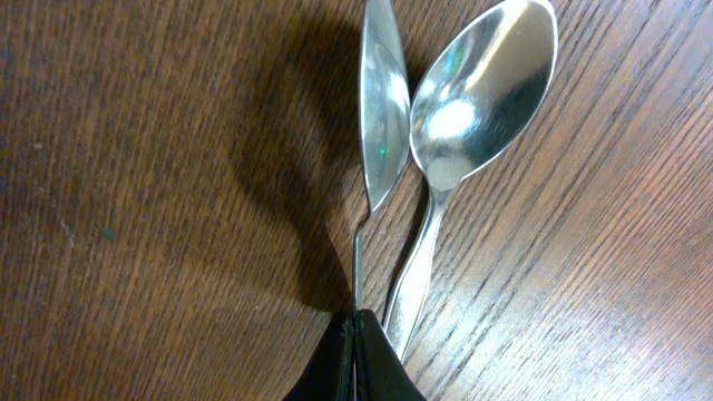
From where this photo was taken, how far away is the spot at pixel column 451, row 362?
roughly 11.7 centimetres

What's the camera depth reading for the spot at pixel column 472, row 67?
roughly 8.0 centimetres

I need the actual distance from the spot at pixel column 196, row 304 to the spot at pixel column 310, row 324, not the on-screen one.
roughly 3.2 centimetres

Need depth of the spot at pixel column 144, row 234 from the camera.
roughly 8.7 centimetres

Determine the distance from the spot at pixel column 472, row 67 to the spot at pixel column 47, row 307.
roughly 12.0 centimetres

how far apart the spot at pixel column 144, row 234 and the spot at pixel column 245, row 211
roughly 2.5 centimetres

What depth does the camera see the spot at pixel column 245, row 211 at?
roughly 8.8 centimetres

